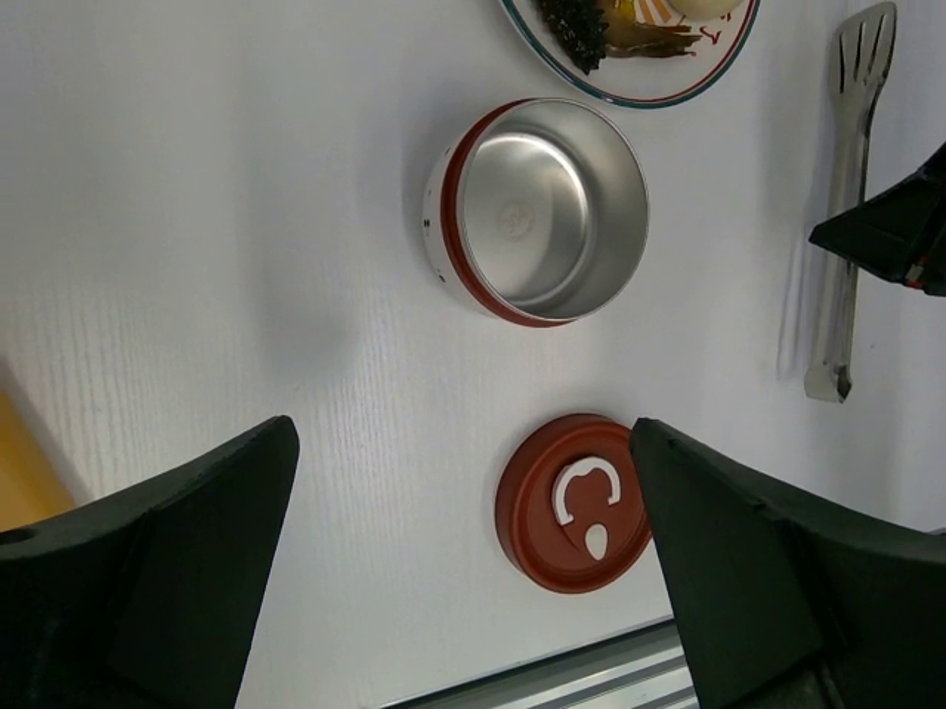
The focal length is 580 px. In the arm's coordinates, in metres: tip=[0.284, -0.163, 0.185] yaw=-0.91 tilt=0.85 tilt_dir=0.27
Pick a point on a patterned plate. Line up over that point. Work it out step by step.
Patterned plate: at (625, 81)
Where the gripper would land: (342, 364)
Offset right in the image ≈ 0.166 m
Offset up in the image ≈ 0.166 m
Image right, in the arm's axes = (cos(yaw), sin(yaw)) = (cos(-0.91), sin(-0.91)) = (0.614, -0.790)
Image up, in the arm's axes = (-sin(yaw), cos(yaw)) = (0.790, 0.614)
Move = offset right × image right + offset up × image up = 0.166 × (0.614, -0.790) + 0.166 × (0.790, 0.614) = (0.233, -0.029) m
Target = tip + move = (0.284, -0.163) + (0.233, -0.029) = (0.517, -0.192) m
Length of the move = √(0.233² + (-0.029)²) = 0.235 m
Already lined up (within 0.02 m)? 0.235 ≥ 0.02, so no
